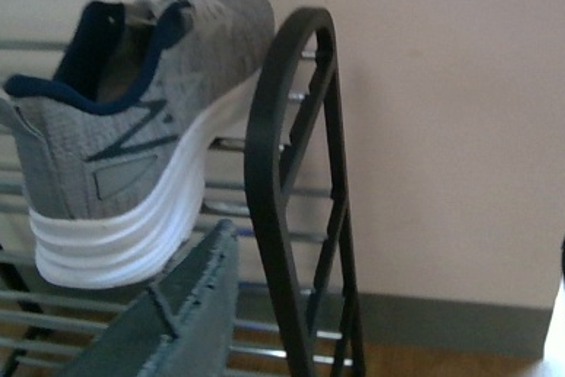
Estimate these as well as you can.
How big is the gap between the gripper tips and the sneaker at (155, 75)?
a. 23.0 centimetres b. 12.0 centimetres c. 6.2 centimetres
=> a
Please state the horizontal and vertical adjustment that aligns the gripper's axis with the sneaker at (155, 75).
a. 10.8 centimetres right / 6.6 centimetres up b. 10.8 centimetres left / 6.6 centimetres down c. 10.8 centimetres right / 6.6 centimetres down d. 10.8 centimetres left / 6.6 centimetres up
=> b
